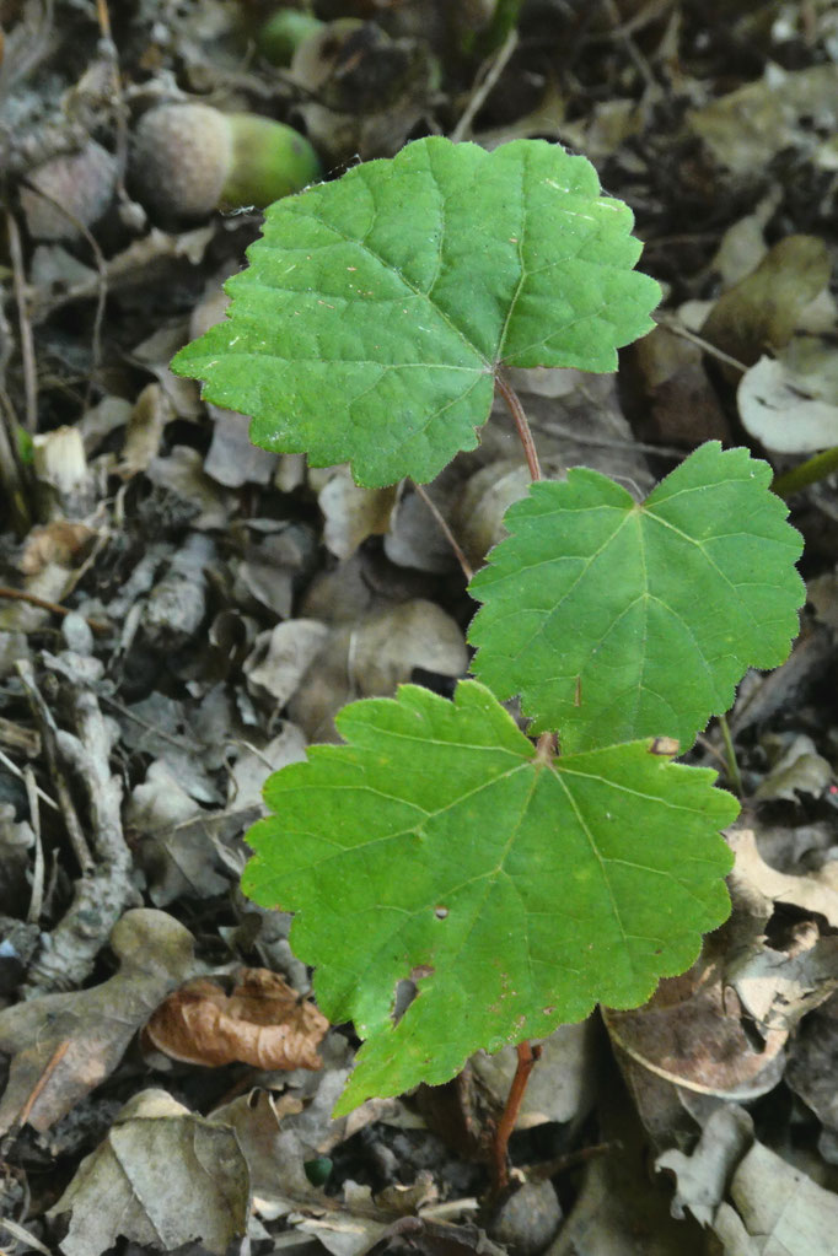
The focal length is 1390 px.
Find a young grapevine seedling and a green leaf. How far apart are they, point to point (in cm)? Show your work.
Young grapevine seedling: at (552, 620), depth ≈ 15.9 cm
Green leaf: at (484, 877), depth ≈ 15.0 cm
Offset across the image ≈ 2.9 cm
Depth offset = 15.9 − 15.0 = 0.9 cm
Total distance = √(offset across the image² + depth offset²) = √(2.9² + 0.9²) = 3.0 cm
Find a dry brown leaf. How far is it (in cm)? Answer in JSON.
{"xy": [699, 1040], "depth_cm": 17.7}
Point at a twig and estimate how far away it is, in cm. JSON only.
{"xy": [108, 852], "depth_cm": 19.4}
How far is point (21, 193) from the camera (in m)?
0.265
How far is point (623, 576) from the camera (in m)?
0.161
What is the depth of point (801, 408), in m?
0.230
